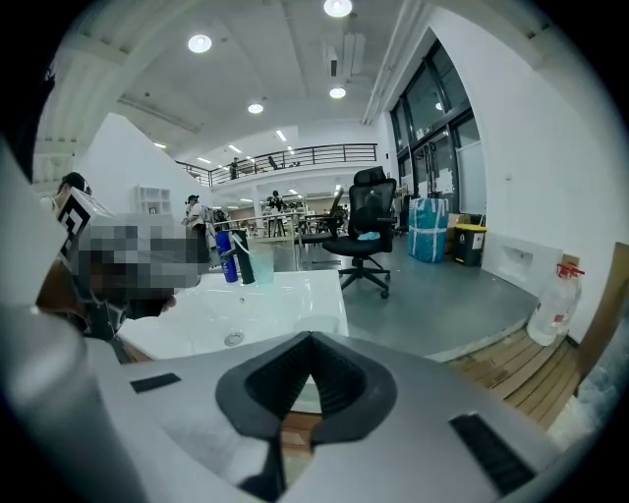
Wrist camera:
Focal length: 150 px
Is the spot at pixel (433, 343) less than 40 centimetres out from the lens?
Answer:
no
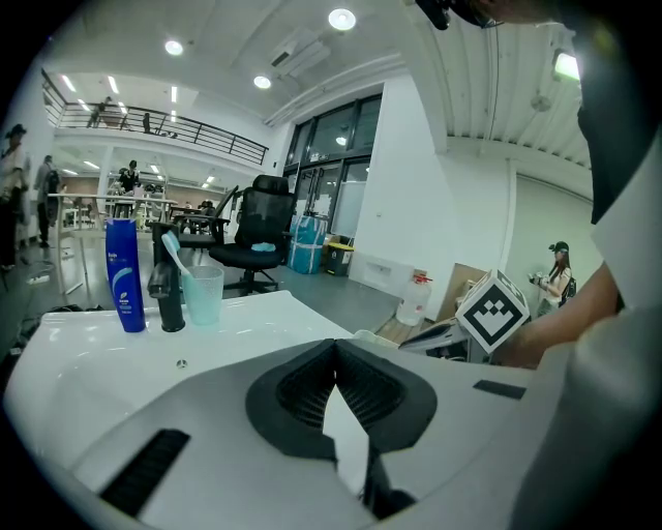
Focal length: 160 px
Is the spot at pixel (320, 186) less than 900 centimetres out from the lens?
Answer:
yes
